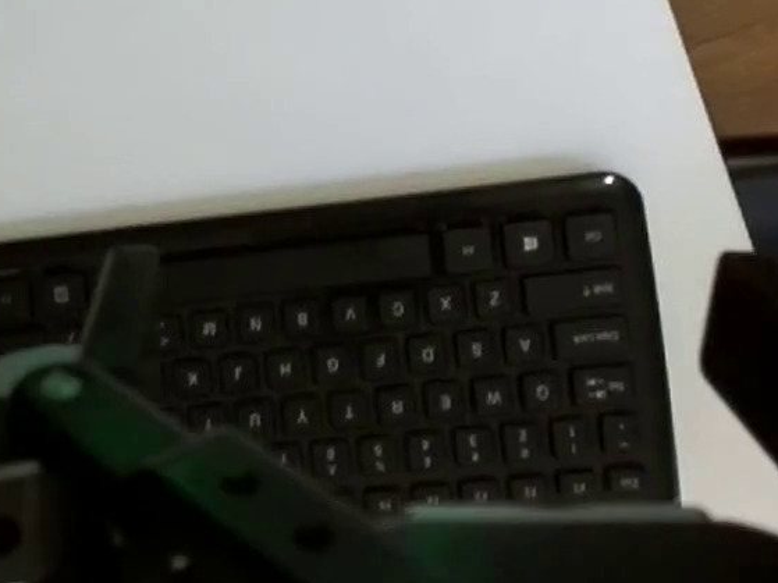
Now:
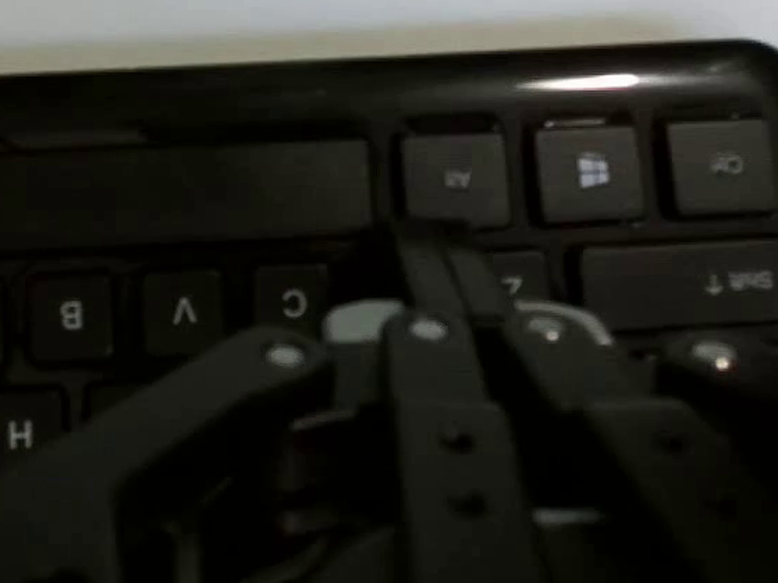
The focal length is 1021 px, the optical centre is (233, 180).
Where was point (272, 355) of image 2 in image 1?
on the gripper
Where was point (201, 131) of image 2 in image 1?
[352, 234]
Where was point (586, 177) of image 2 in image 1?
[527, 246]
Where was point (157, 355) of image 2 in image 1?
[340, 333]
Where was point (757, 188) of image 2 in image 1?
[607, 247]
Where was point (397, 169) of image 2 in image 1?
[441, 246]
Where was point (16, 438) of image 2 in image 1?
[283, 371]
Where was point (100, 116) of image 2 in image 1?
[307, 229]
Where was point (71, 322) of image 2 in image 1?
[302, 321]
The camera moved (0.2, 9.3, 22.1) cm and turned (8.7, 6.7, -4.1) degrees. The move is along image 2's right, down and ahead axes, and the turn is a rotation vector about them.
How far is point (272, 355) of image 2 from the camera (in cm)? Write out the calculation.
Match in image 1: it moves with the camera, so can't triangulate
Depth ≈ 11.9 cm
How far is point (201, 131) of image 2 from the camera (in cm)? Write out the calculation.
Match in image 1: (352, 234)
Lens distortion: small
Corrected for the turn = (352, 234) rotated by (-8.7, -6.7, 4.1) degrees = (223, 395)
Disparity in y = 395 - 131 = 264 px
Pixels from centre = 395 - 180 = 215 px
Depth = (focal length · move down - pixels from centre · move ahead) / disparity = (1021 · 9.3 - 215 · 22.1) / 264 = (9495.3 - 4751.5) / 264 = 4743.8 / 264 = 18.0 cm
